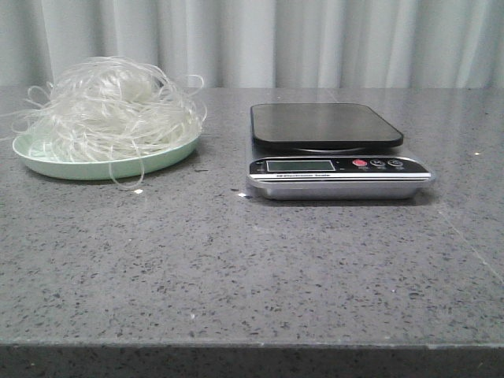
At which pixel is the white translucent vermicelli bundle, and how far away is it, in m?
(120, 112), 0.353 m
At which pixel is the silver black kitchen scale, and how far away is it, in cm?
(309, 151), 34.7 cm
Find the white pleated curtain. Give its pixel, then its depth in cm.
(232, 44), 80.6 cm
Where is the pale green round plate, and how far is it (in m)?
(94, 155), 0.344 m
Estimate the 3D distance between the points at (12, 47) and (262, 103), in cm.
50.4
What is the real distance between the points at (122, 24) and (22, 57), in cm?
23.2
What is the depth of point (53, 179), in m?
0.343
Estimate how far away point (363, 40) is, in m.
0.796
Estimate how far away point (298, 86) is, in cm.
83.4
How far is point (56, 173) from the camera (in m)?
0.332
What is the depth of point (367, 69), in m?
0.813
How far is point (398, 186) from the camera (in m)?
0.289
